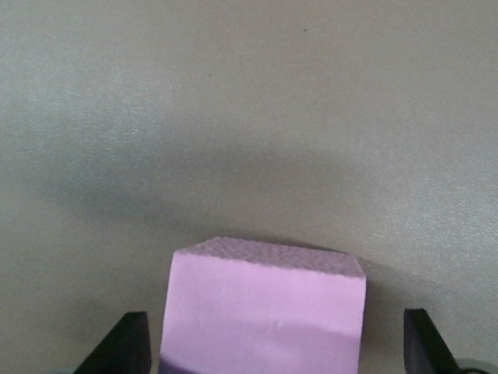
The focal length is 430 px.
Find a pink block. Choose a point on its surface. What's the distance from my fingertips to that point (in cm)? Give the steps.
Where the fingertips would meet: pixel (277, 315), depth ~ 16.4 cm
Pink block: pixel (264, 317), depth ~ 12.6 cm
Ahead = object depth - fingertip depth = 12.6 - 16.4 = -3.8 cm
Right of the fingertips ~ -0.1 cm
Down from the fingertips ~ -1.3 cm
Straight-line distance = sqrt(ahead**2 + right**2 + down**2) = sqrt((-3.8)**2 + (-0.1)**2 + (-1.3)**2) = 4.0 cm
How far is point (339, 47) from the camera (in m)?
0.19
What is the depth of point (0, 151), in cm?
19.7
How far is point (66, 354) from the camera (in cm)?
18.7
